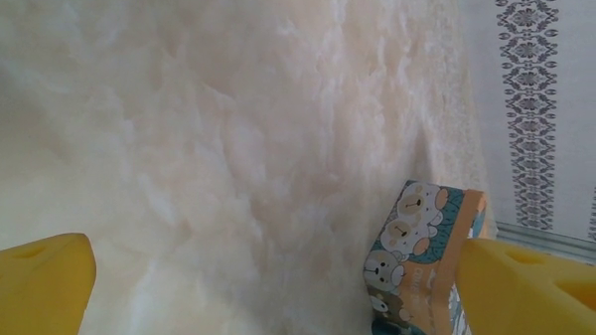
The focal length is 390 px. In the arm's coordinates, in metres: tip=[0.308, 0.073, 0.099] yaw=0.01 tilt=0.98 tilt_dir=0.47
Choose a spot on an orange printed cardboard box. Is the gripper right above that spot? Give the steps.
Orange printed cardboard box: at (413, 256)
Spot straight below the gripper: (90, 193)
Offset right in the picture ≈ 0.257 m
Offset up in the picture ≈ -0.106 m
Picture right, in the arm's axes = (cos(yaw), sin(yaw)) = (cos(0.01), sin(0.01)) = (1.000, 0.010)
Picture up, in the arm's axes = (-sin(yaw), cos(yaw)) = (-0.010, 1.000)
Move = offset right · picture right + offset up · picture up = 0.257 · (1.000, 0.010) + (-0.106) · (-0.010, 1.000) = (0.258, -0.103) m
Target = tip + move = (0.308, 0.073) + (0.258, -0.103) = (0.566, -0.030) m
Distance to move = √(0.258² + (-0.103)²) = 0.278 m
Lined up (within 0.02 m)? 0.278 ≥ 0.02, so no
